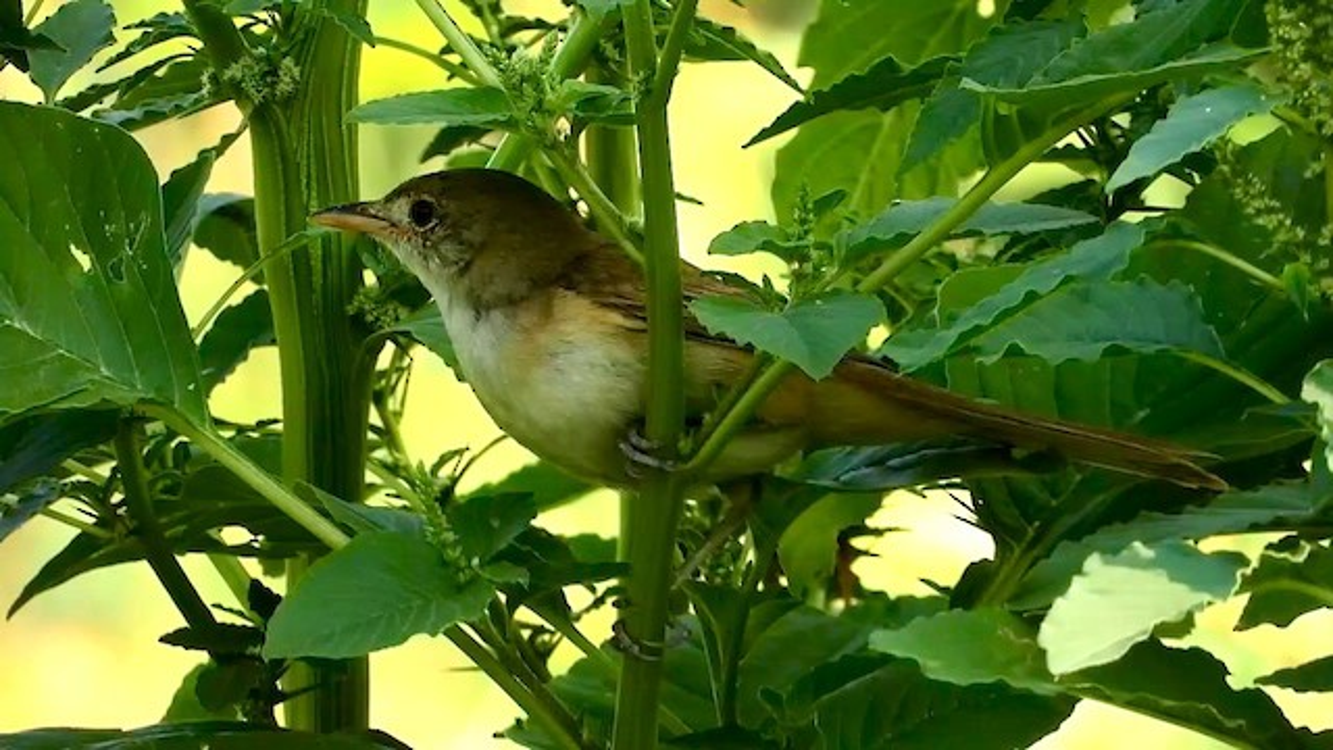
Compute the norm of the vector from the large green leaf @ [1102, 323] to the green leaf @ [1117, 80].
2.5 inches
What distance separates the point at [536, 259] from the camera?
37.5 inches
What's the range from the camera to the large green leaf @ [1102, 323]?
28.0 inches
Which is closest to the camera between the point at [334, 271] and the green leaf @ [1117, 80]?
the green leaf @ [1117, 80]
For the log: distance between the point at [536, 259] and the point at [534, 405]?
2.8 inches
